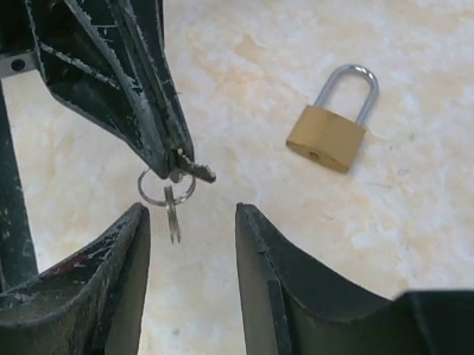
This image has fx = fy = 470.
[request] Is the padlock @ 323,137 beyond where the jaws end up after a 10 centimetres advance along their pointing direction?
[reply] Yes
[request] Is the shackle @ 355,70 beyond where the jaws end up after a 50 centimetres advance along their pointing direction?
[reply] No
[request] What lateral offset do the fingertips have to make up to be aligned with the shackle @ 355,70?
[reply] Estimate: 15.0 centimetres right.
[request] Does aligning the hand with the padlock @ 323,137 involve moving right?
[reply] Yes
